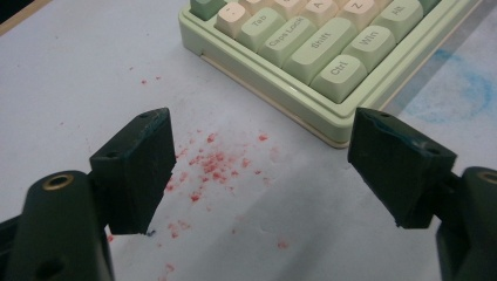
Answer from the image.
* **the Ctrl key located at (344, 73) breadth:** 0.022 m
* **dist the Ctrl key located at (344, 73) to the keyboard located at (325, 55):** 0.015 m
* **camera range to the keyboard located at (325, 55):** 0.127 m
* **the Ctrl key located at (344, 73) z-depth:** 0.119 m
